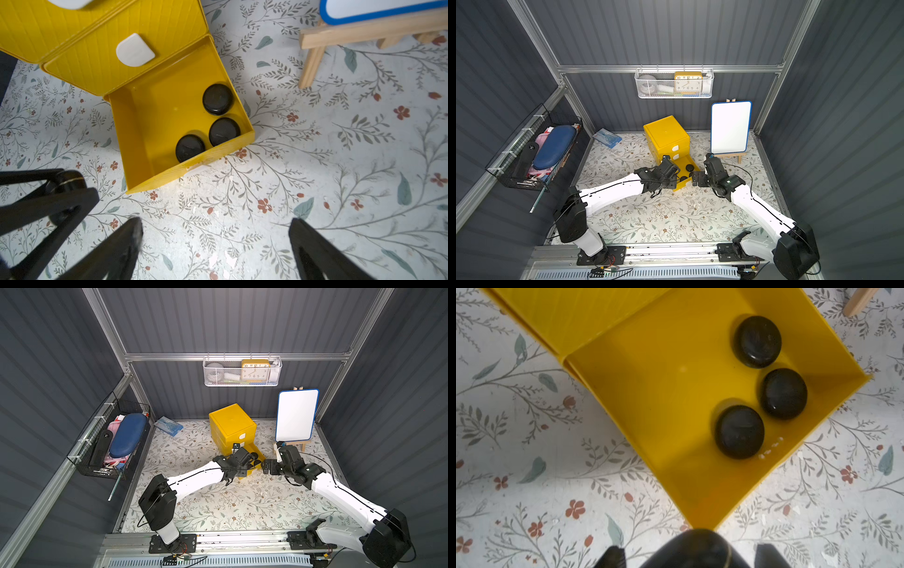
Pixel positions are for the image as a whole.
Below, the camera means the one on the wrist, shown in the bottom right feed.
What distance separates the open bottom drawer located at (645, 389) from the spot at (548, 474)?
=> 11.4 cm
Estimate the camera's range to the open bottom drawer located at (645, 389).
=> 21.4 cm
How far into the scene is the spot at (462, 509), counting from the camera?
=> 19.3 cm
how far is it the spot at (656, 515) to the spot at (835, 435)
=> 20.4 cm
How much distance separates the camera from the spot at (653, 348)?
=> 22.0 cm
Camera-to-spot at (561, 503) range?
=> 20.0 cm
